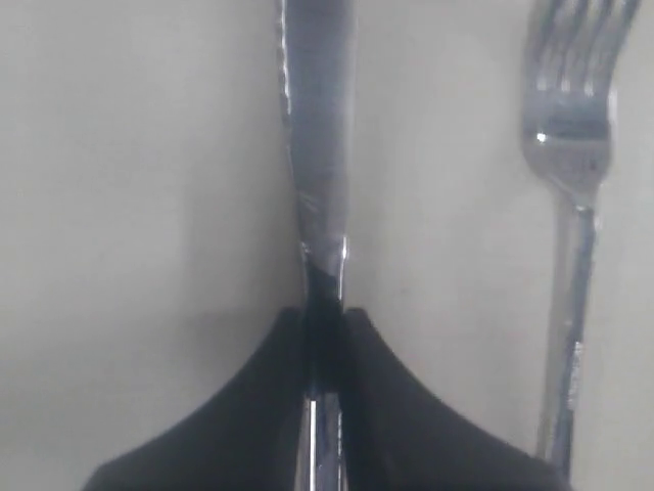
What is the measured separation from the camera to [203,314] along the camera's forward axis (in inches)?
4.64

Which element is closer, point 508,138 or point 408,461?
point 408,461

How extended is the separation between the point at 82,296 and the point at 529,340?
10.9cm

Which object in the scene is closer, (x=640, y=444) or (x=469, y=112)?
(x=469, y=112)

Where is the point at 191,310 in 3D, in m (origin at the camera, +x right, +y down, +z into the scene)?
(-0.031, 0.020, 0.117)

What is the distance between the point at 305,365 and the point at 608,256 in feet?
0.27

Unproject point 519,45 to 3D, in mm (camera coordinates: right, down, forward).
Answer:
(44, -40, 114)

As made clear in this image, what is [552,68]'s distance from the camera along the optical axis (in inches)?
4.57

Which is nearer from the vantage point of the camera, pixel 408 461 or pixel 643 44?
pixel 408 461

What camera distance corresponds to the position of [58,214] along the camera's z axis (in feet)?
0.36

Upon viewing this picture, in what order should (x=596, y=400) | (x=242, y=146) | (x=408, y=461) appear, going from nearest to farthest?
1. (x=408, y=461)
2. (x=242, y=146)
3. (x=596, y=400)

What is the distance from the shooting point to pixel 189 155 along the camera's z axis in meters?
0.11

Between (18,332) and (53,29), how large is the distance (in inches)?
2.60

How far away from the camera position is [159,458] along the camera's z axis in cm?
5.7

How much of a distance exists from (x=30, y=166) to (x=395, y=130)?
79mm

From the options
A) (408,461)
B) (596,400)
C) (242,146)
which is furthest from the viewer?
(596,400)

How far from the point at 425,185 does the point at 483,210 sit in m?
0.02

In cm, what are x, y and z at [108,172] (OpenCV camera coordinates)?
(-4.7, -1.1, 11.0)

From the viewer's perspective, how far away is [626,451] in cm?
13.8

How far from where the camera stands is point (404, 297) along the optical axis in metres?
0.12

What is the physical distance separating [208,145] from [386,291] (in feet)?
0.17

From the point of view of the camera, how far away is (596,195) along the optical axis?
0.12m

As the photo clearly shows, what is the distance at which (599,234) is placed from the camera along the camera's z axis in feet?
0.41
